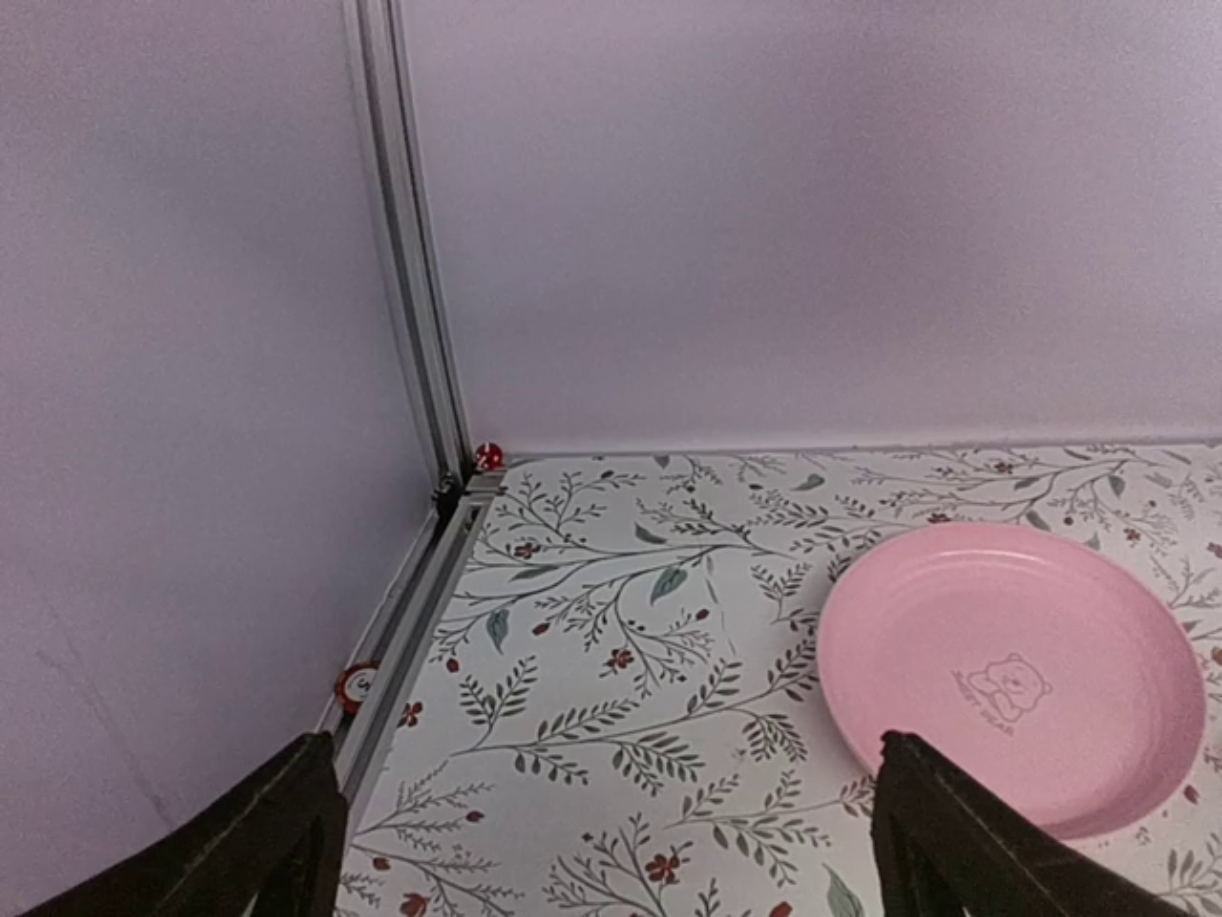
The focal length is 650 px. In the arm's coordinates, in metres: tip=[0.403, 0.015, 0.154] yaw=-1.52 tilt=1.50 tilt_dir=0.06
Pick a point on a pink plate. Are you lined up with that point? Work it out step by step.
Pink plate: at (999, 640)
Spot straight below the gripper: below the picture
Gap right in the picture ≈ 0.183 m
Gap up in the picture ≈ 0.139 m
Picture right, in the arm's axes = (cos(yaw), sin(yaw)) = (cos(-1.52), sin(-1.52)) = (0.051, -0.999)
Picture up, in the arm's axes = (-sin(yaw), cos(yaw)) = (0.999, 0.051)
Move = gap right × picture right + gap up × picture up = 0.183 × (0.051, -0.999) + 0.139 × (0.999, 0.051) = (0.148, -0.176) m
Target = tip + move = (0.403, 0.015) + (0.148, -0.176) = (0.551, -0.161) m
Length of the move = √(0.148² + (-0.176)²) = 0.230 m
Lined up (within 0.02 m)? 0.230 ≥ 0.02, so no
